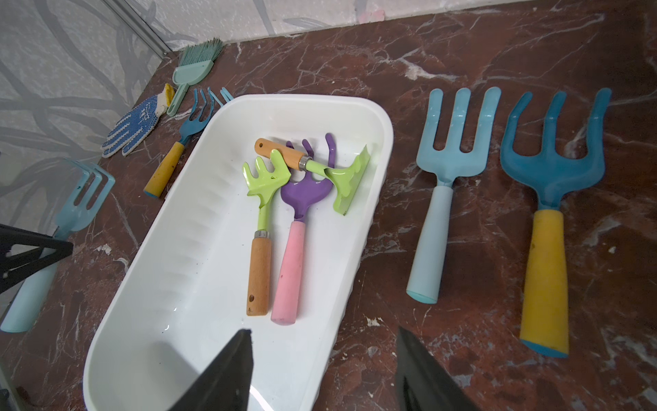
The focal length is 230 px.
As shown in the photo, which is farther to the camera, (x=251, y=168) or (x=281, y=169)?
(x=251, y=168)

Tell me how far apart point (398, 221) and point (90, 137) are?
0.767m

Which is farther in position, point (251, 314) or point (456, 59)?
point (456, 59)

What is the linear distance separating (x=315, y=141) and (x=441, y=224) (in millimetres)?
178

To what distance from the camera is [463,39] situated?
30.5 cm

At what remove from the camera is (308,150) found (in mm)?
310

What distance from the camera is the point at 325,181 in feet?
0.949

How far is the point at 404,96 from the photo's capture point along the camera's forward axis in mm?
305

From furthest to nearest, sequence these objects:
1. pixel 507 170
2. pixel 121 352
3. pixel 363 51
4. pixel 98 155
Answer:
pixel 98 155
pixel 363 51
pixel 121 352
pixel 507 170

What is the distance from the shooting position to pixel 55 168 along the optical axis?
0.521 metres

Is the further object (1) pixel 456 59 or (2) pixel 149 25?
(2) pixel 149 25

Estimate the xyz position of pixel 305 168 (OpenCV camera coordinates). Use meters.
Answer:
(-0.030, -0.044, 0.293)

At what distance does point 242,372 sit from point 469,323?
195mm

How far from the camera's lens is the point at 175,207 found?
0.285 metres

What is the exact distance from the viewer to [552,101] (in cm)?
23.3

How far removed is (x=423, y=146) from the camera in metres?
0.263

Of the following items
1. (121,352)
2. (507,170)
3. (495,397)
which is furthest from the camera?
(121,352)

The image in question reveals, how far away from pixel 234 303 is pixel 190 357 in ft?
0.257

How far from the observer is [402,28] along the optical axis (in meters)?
0.349

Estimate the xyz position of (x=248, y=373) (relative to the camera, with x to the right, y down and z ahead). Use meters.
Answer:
(-0.032, 0.061, 0.089)

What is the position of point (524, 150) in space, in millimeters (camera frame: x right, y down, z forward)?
(193, -50, 234)

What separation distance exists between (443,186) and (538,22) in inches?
9.05

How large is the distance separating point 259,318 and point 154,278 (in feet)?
0.464
